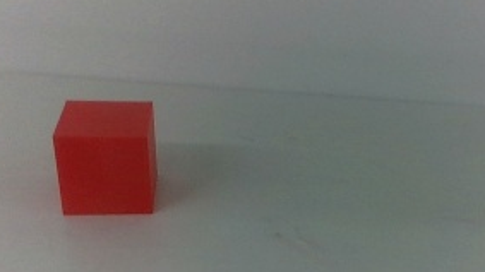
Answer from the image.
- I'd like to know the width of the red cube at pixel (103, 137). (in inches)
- 2.1 inches
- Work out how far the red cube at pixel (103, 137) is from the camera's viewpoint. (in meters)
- Estimated at 0.426 meters.
